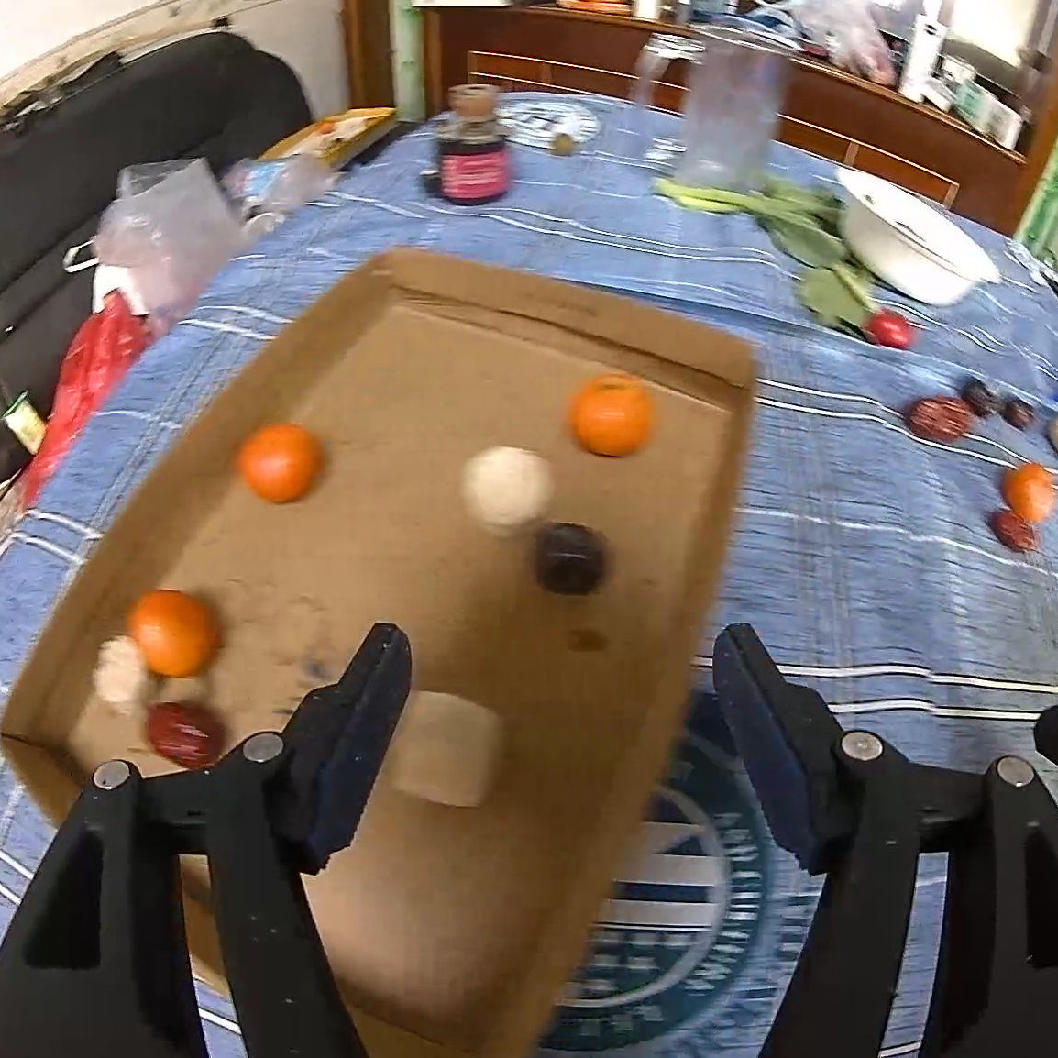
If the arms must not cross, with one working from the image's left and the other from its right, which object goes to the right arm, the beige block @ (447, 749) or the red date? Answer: the beige block
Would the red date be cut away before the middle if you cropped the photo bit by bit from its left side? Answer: yes
